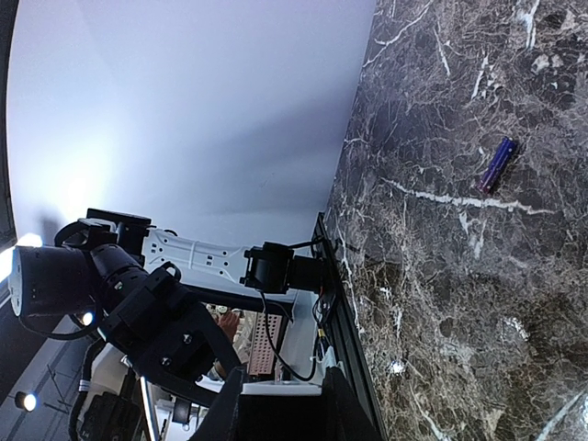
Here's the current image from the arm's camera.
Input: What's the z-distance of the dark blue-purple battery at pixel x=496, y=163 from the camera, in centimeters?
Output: roughly 17.6 cm
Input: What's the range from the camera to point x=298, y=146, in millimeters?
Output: roughly 689 mm
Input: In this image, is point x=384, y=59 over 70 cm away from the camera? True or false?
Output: false
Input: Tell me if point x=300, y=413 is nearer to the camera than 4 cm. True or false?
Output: false
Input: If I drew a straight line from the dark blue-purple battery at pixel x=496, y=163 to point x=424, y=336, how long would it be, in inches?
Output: roughly 6.0 in
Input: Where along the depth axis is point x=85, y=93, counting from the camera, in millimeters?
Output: roughly 624 mm
